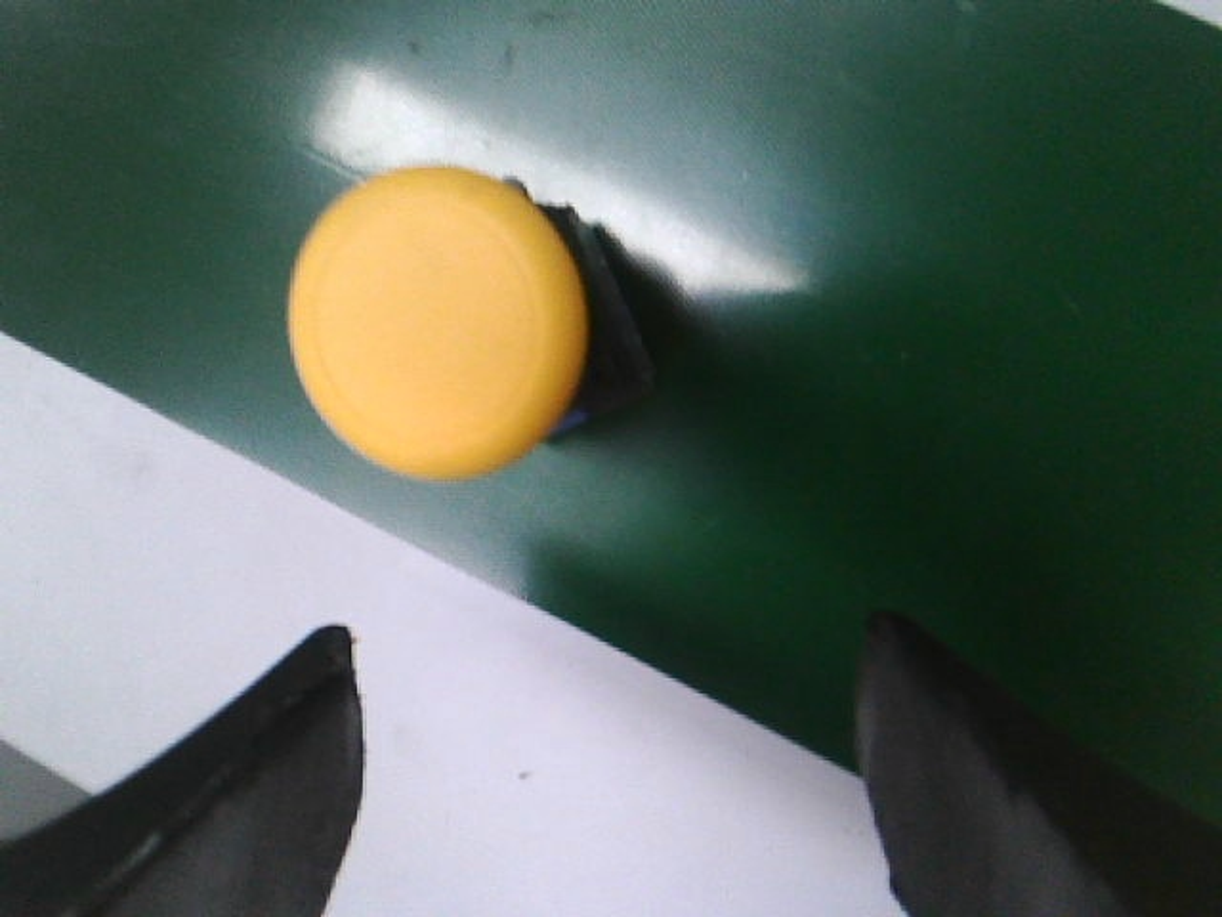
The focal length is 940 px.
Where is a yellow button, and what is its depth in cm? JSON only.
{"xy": [440, 333], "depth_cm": 11.8}
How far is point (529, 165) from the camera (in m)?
0.183
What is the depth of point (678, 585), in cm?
18.8
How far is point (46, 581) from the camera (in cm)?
26.8
